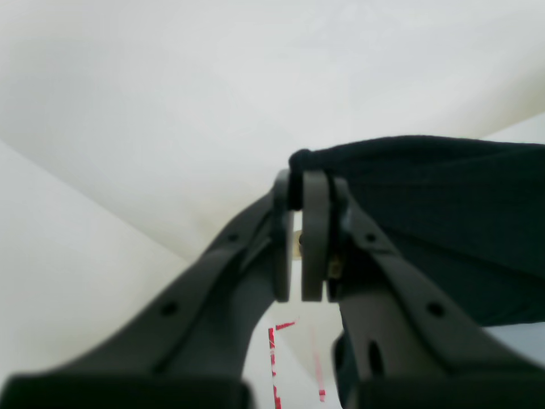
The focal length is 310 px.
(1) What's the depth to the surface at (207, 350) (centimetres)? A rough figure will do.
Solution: about 7 centimetres
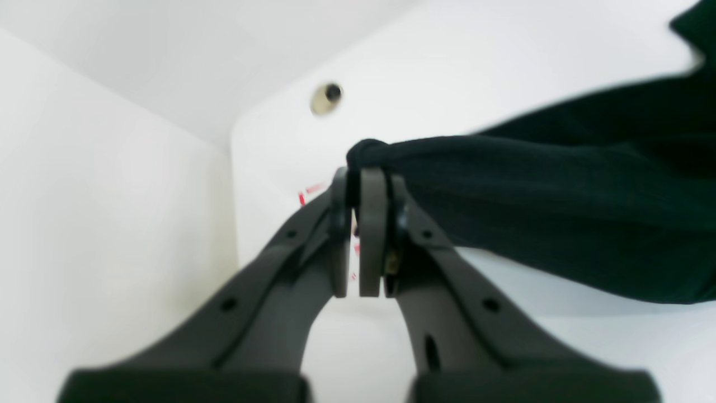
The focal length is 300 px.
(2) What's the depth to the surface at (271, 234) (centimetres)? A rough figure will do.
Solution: about 49 centimetres
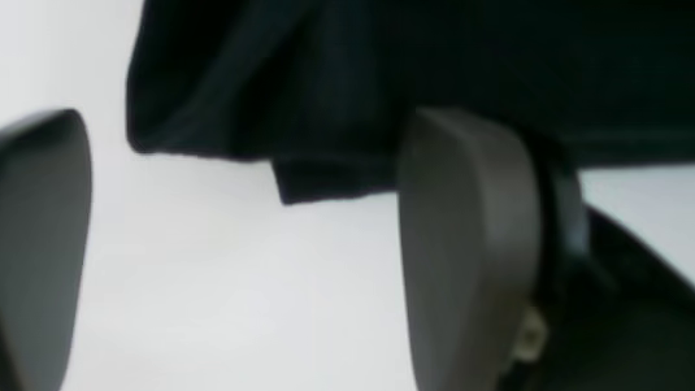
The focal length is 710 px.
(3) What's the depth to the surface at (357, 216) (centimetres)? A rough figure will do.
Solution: about 15 centimetres
